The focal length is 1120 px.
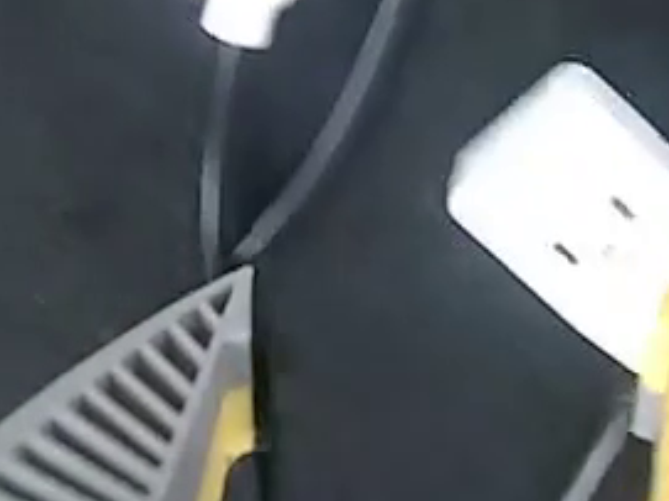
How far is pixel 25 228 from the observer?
0.658 feet

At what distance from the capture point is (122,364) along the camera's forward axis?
0.11 m

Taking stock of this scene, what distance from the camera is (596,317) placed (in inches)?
7.23

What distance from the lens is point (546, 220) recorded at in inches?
7.14

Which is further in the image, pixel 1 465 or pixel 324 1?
pixel 324 1

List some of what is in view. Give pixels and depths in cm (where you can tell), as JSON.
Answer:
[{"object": "white socket", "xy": [610, 206], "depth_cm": 17.8}, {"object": "black cord", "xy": [216, 149]}]

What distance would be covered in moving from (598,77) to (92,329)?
0.331 ft

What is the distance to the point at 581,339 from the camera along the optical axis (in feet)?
0.68

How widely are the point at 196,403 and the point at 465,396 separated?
11.4 centimetres

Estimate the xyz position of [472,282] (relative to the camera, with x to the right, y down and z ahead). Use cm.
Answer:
(2.5, 0.6, 20.2)

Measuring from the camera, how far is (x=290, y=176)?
0.20m

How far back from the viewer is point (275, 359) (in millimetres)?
209

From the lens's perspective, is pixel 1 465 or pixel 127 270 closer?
pixel 1 465

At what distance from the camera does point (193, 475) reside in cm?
10.3

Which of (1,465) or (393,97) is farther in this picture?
(393,97)

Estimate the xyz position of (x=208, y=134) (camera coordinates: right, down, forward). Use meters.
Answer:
(-0.022, -0.020, 0.193)

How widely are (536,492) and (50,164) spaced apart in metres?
0.11

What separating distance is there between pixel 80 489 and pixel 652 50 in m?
0.13
